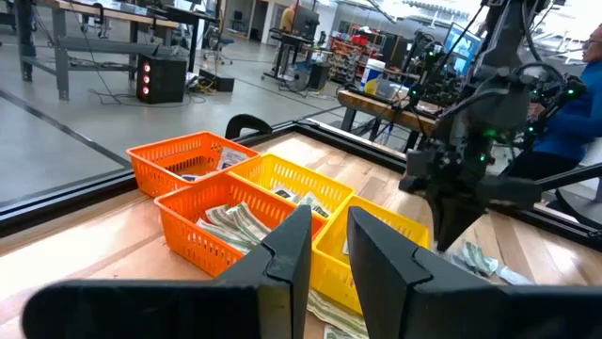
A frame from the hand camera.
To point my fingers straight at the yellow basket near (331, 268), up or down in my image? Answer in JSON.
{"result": "down"}

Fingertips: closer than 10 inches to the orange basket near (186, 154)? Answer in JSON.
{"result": false}

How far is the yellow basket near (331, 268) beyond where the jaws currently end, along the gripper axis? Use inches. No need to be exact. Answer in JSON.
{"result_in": 6}

